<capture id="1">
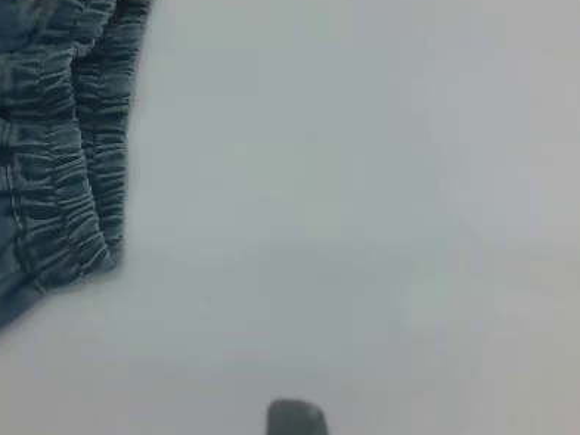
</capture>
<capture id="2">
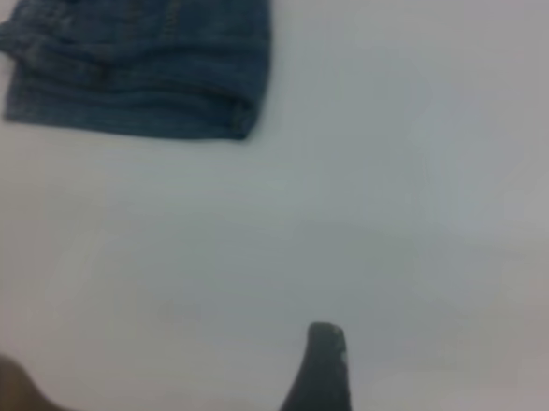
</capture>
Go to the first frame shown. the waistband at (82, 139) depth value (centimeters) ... 50
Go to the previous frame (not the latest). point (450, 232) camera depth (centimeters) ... 47
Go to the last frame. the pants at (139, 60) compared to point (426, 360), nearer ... point (426, 360)
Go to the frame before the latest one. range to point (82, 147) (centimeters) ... 49
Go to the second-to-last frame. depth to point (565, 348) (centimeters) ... 44
